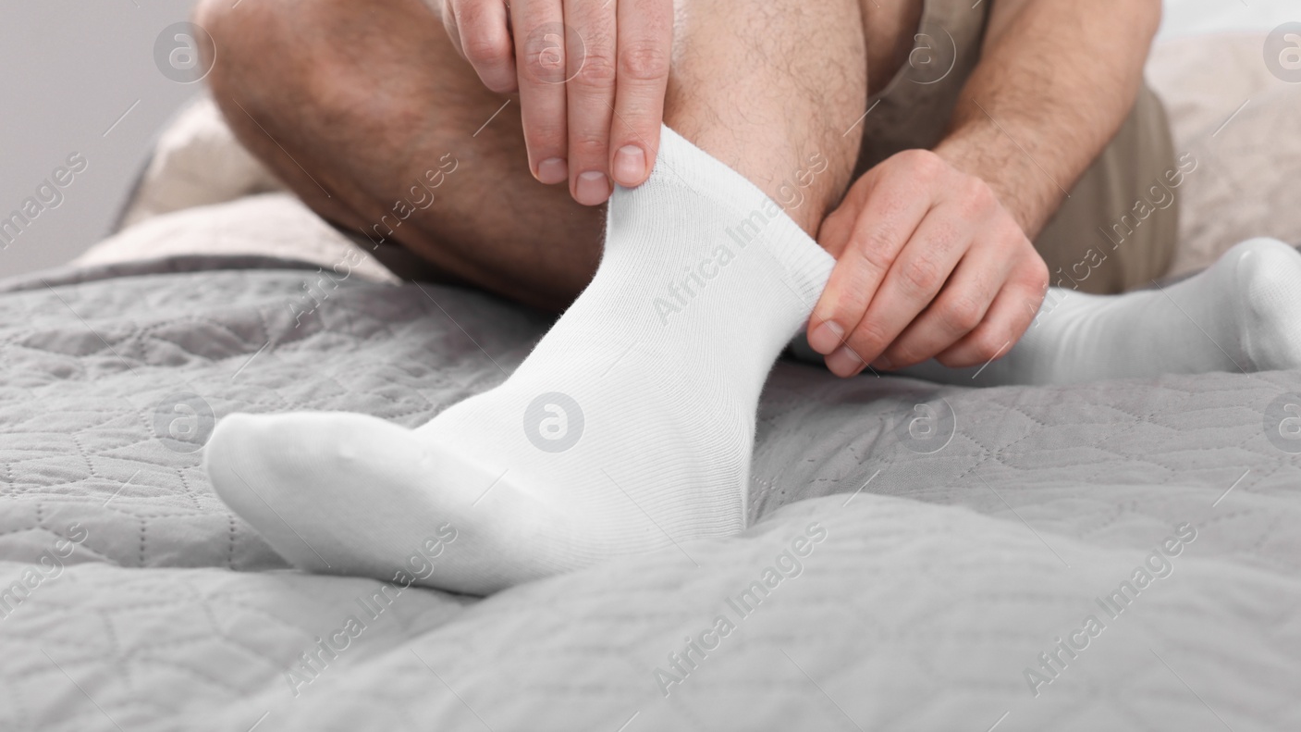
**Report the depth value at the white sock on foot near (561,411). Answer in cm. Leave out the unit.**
70.4

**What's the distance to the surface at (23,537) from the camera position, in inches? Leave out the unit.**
26.6

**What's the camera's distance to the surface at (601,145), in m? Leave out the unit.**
0.789

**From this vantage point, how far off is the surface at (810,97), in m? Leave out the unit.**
0.860

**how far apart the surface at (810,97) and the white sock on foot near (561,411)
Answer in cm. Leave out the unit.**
24.5

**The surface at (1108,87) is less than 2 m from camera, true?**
yes

